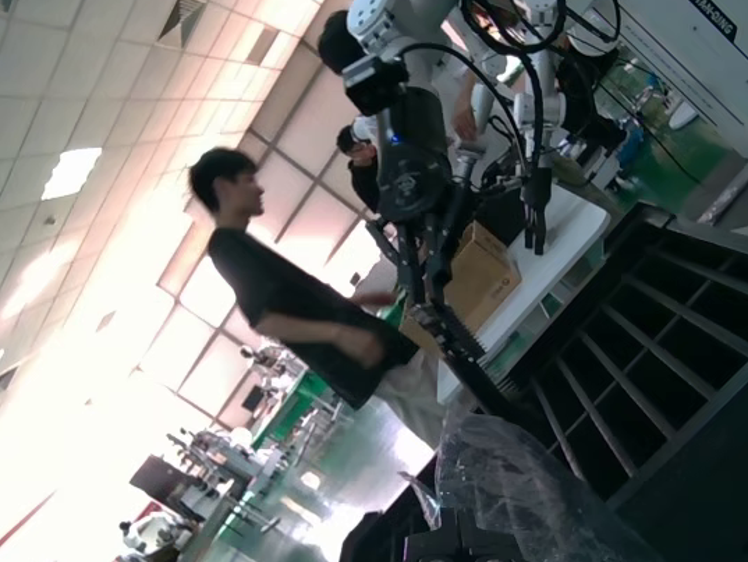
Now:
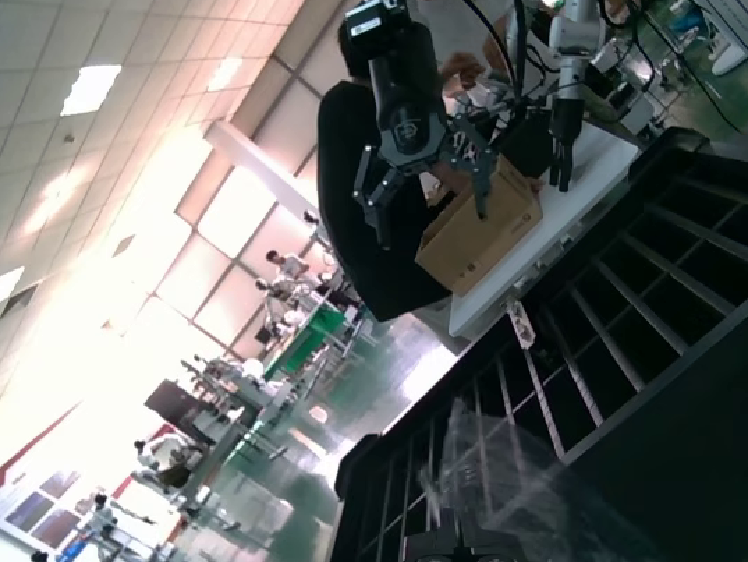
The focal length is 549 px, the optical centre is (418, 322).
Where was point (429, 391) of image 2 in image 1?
[425, 471]
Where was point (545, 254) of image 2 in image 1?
[527, 318]
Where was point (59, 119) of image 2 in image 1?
[39, 203]
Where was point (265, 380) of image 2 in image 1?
[254, 448]
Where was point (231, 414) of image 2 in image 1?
[221, 488]
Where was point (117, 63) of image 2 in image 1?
[97, 146]
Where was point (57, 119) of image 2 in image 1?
[38, 203]
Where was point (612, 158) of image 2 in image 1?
[583, 220]
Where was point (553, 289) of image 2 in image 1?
[541, 360]
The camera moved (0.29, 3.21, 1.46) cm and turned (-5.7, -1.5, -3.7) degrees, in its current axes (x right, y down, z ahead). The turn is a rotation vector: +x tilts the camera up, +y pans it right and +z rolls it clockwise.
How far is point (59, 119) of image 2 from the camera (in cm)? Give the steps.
Same point in image 1: (39, 203)
Lens distortion: small
With the camera's turn undone = (39, 203) rotated by (5.7, 1.5, 3.7) degrees = (60, 123)
Parallax in y = 123 - 119 = 4 px, too small to triangulate
Depth by eye ~ 452.3 cm
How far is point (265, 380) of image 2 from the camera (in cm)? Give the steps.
Same point in image 1: (254, 448)
Lens distortion: small
With the camera's turn undone = (254, 448) rotated by (5.7, 1.5, 3.7) degrees = (266, 381)
Parallax in x = 266 - 265 = 1 px, too small to triangulate
Depth by eye ~ 742.1 cm
